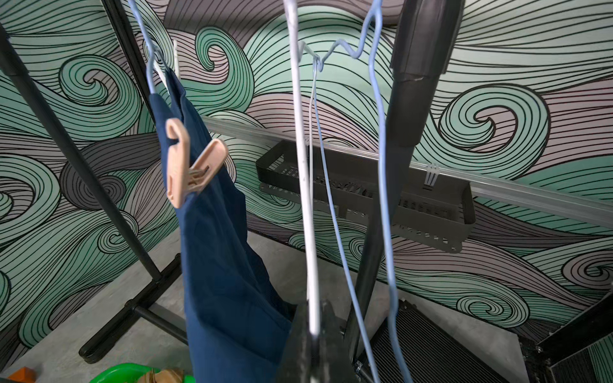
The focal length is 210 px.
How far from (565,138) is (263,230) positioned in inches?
31.37

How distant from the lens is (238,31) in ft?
1.531

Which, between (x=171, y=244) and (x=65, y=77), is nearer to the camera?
(x=65, y=77)

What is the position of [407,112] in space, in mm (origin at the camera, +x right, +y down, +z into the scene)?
(61, -46, 137)

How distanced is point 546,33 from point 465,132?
149mm

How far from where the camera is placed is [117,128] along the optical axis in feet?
2.041

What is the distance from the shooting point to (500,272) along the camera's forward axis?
507mm

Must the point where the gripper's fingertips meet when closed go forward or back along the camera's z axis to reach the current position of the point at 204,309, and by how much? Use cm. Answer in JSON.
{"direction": "forward", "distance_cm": 3.1}

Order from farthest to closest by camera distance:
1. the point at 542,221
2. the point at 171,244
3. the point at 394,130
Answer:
the point at 171,244
the point at 542,221
the point at 394,130

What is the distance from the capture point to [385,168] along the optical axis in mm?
161

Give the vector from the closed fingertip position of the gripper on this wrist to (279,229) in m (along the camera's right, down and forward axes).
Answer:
(-0.120, 0.087, 0.693)

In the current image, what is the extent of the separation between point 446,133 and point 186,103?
43.9 centimetres

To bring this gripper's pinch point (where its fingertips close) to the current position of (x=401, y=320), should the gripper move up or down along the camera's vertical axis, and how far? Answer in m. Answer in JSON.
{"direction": "down", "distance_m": 0.255}

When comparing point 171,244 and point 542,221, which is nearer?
point 542,221

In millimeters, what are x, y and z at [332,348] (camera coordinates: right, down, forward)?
(6, 47, 68)

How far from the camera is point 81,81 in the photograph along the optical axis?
1.746 feet

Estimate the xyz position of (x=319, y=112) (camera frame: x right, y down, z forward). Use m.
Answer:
(0.017, -0.162, 0.487)

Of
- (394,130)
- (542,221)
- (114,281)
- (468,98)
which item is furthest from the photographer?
(114,281)

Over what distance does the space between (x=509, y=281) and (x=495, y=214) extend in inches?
7.38

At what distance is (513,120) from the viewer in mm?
351

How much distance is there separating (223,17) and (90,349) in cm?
75.5

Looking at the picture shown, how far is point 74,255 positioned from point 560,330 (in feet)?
4.140

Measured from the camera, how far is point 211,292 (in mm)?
139

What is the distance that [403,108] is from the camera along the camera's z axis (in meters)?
0.137

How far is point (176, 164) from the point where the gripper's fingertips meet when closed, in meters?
0.099

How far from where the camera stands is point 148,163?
0.725m

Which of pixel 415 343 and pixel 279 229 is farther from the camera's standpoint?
pixel 279 229
